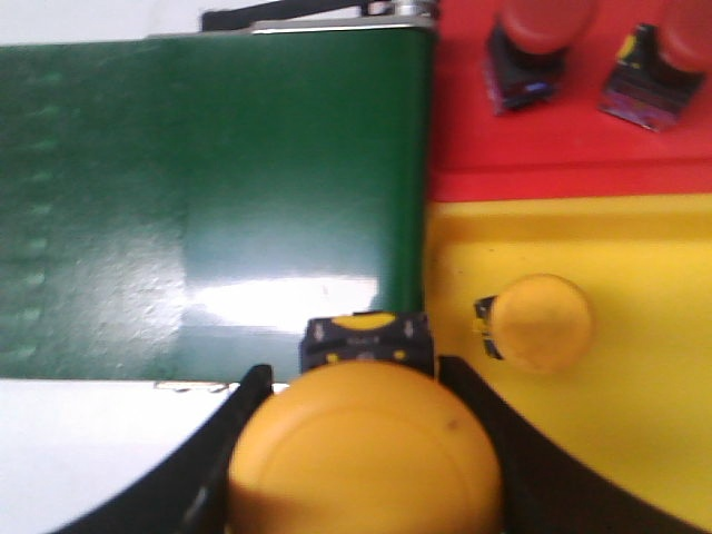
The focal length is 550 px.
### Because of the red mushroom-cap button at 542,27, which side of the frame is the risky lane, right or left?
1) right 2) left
1) right

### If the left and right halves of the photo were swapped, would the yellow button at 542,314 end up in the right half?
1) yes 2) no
2) no

